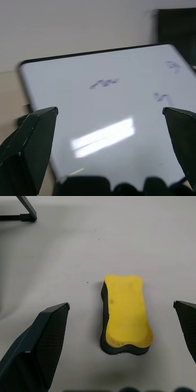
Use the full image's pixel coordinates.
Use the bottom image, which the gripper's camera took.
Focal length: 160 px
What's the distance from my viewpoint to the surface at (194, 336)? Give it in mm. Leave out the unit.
79
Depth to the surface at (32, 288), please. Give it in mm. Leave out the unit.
143
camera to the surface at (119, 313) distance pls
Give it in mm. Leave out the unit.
117
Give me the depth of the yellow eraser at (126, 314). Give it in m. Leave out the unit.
0.117
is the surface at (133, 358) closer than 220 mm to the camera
yes
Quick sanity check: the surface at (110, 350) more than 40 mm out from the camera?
yes
